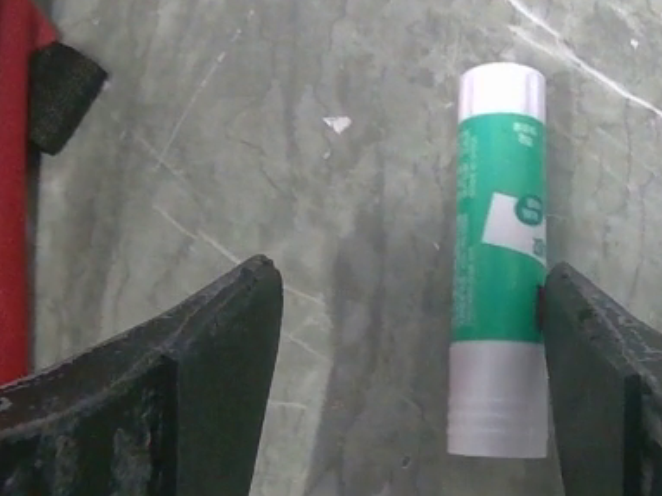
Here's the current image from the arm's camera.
**Find the depth of the glue stick at <500, 254>. [centimeters] Just the number.**
14.8

**Okay, and how long is the glue stick at <500, 254>? [centimeters] Just the number.**
8.1

**Determine whether the glue stick at <500, 254> is wider than 0.7 cm. True or false?**
true

